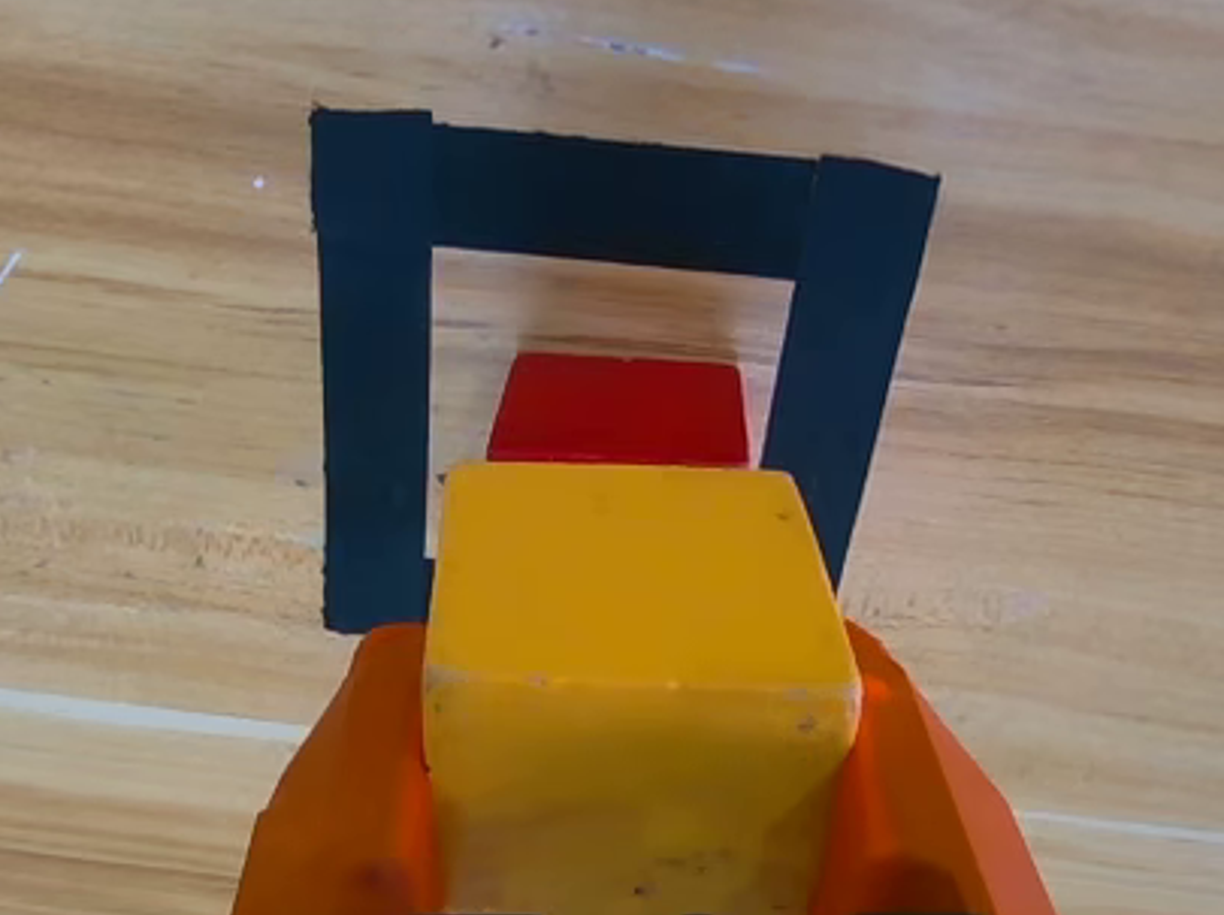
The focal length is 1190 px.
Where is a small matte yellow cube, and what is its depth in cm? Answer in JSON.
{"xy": [642, 680], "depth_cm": 11.9}
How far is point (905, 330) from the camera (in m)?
0.20
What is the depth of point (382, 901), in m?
0.10
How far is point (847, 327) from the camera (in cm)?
20.4
